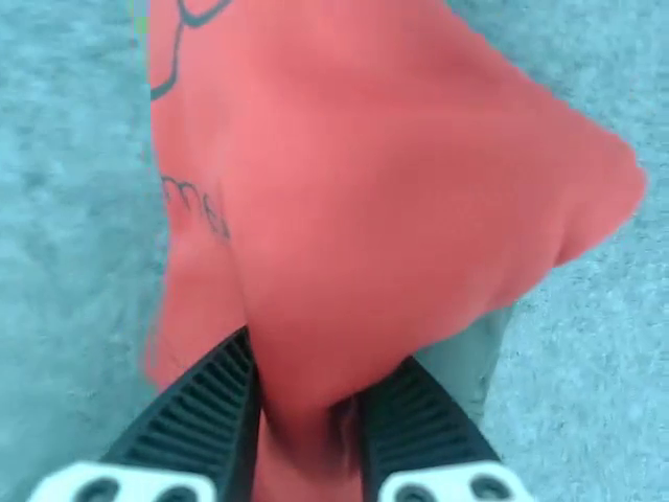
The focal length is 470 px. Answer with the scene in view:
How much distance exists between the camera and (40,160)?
8.97 inches

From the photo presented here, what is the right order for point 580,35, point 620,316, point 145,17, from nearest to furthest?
point 145,17 < point 580,35 < point 620,316

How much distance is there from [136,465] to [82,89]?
8.31 inches

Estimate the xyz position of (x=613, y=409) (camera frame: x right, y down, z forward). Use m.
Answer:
(0.194, 0.114, 0.342)

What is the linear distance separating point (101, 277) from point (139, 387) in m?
0.062

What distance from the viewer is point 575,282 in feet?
1.042

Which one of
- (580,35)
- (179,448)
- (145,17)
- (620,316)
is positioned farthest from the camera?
(620,316)

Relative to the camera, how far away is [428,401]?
98 mm

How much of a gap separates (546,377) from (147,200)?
27.5 cm

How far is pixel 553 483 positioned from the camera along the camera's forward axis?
0.337m

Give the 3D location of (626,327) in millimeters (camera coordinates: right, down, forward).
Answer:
(199, 54, 334)

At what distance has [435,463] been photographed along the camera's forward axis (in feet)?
0.270

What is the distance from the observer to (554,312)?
1.040 feet

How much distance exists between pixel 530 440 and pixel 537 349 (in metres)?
0.065

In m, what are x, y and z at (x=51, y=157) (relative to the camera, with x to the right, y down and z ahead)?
(-0.142, -0.046, 0.229)

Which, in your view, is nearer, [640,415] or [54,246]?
[54,246]

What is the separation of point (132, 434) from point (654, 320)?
0.365 m

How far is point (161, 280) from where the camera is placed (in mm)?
249

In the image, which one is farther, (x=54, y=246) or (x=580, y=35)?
(x=580, y=35)

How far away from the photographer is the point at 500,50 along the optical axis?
0.282 meters

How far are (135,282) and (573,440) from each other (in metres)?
0.310

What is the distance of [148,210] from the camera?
0.243 m

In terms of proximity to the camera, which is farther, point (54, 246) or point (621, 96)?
point (621, 96)
